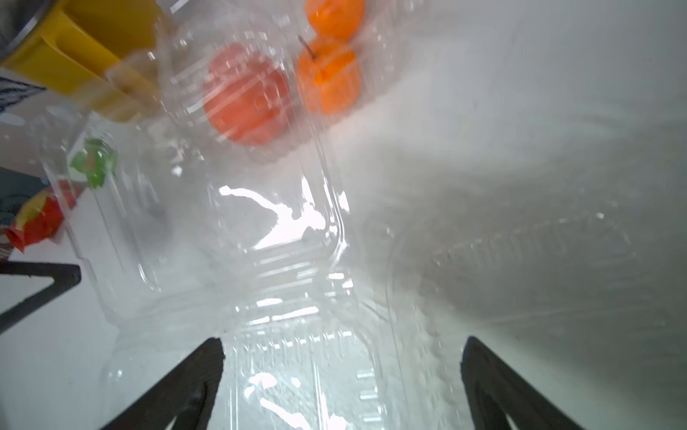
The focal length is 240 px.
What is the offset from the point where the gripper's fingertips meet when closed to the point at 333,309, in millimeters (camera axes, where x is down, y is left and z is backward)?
(20, 7, -93)

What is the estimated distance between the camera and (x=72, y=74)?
251 mm

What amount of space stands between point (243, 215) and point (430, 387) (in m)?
0.205

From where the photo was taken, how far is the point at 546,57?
182mm

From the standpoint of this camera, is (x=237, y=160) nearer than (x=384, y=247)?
No

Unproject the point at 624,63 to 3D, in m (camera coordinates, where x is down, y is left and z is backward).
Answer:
(-0.094, -0.193, -0.163)

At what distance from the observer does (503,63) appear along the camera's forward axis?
19.1cm

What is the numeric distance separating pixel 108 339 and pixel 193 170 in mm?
193

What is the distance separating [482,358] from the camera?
8.2 cm

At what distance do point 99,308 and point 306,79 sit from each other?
334 mm

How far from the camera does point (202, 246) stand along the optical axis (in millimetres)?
248

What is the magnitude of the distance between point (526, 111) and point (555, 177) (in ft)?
0.164

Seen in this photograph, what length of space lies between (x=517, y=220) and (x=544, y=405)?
0.126 m

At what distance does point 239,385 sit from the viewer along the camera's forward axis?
0.198 m

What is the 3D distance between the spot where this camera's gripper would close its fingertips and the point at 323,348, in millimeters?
100

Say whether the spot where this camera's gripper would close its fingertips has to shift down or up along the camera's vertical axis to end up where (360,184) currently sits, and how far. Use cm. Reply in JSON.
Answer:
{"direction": "up", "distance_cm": 7.3}

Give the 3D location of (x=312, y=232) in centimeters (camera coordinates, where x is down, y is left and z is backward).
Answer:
(1.7, 2.6, -21.0)

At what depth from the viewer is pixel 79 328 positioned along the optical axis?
28.1cm

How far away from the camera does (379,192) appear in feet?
0.653

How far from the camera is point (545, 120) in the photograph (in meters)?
0.171

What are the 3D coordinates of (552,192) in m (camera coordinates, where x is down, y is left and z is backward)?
(-0.012, -0.140, -0.159)

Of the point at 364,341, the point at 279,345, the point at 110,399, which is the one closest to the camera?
the point at 364,341

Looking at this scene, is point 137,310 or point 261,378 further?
point 137,310

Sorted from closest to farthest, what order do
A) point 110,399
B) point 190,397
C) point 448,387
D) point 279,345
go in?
point 190,397 < point 448,387 < point 279,345 < point 110,399

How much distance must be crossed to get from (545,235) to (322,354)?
17.2cm

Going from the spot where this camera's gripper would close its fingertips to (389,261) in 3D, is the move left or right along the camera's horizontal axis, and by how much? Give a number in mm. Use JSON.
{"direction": "right", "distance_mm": 36}

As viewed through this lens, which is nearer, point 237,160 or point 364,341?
point 364,341
